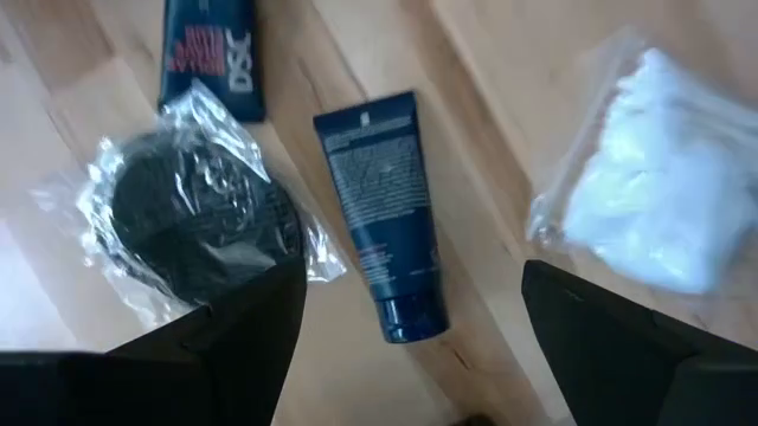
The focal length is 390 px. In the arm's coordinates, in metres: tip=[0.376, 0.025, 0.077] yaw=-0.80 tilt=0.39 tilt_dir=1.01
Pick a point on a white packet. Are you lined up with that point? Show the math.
White packet: pixel (663, 202)
Where the gripper would land: (418, 268)
Gap right in the picture: about 0.099 m
Gap up in the picture: about 0.025 m
Picture right, in the arm's axes = (cos(yaw), sin(yaw)) = (cos(-0.80), sin(-0.80)) = (0.697, -0.717)
Picture up, in the arm's axes = (-sin(yaw), cos(yaw)) = (0.717, 0.697)
Move = gap right * picture right + gap up * picture up = 0.099 * (0.697, -0.717) + 0.025 * (0.717, 0.697) = (0.087, -0.054) m
Goal = tip + move = (0.376, 0.025) + (0.087, -0.054) = (0.463, -0.029) m
Distance to move = sqrt(0.087^2 + (-0.054)^2) = 0.102 m
Lined up (within 0.02 m)? 0.102 >= 0.02, so no
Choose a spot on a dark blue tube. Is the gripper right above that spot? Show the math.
Dark blue tube: pixel (381, 213)
Where the gripper would land: (418, 268)
Gap right in the picture: about -0.014 m
Gap up in the picture: about 0.021 m
Picture right, in the arm's axes = (cos(yaw), sin(yaw)) = (cos(-0.80), sin(-0.80)) = (0.697, -0.717)
Picture up, in the arm's axes = (-sin(yaw), cos(yaw)) = (0.717, 0.697)
Move = gap right * picture right + gap up * picture up = -0.014 * (0.697, -0.717) + 0.021 * (0.717, 0.697) = (0.005, 0.025) m
Goal = tip + move = (0.376, 0.025) + (0.005, 0.025) = (0.381, 0.050) m
Distance to move = sqrt(0.005^2 + 0.025^2) = 0.025 m
Lined up (within 0.02 m)? 0.025 >= 0.02, so no
